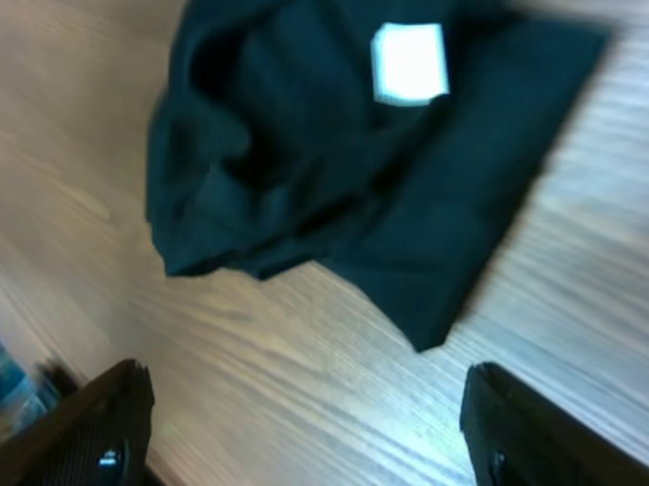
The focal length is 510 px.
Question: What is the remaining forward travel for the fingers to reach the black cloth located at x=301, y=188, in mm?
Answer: Roughly 125 mm ahead of the tips.

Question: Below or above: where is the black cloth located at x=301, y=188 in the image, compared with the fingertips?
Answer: The black cloth located at x=301, y=188 appears above the fingertips in the image.

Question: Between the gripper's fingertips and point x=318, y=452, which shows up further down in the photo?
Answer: In the photo, point x=318, y=452 appears further down.

